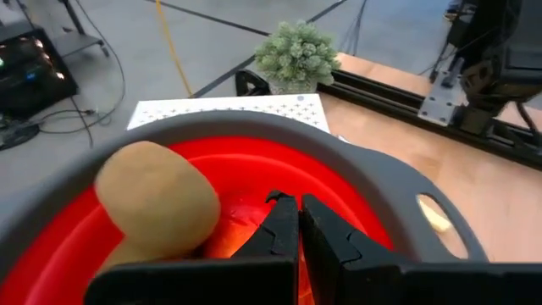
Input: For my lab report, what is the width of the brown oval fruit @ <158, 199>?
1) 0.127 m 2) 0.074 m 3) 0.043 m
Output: 3
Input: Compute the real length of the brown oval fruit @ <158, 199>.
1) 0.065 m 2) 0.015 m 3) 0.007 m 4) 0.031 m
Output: 1
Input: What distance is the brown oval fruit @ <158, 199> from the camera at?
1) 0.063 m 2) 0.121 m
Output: 2
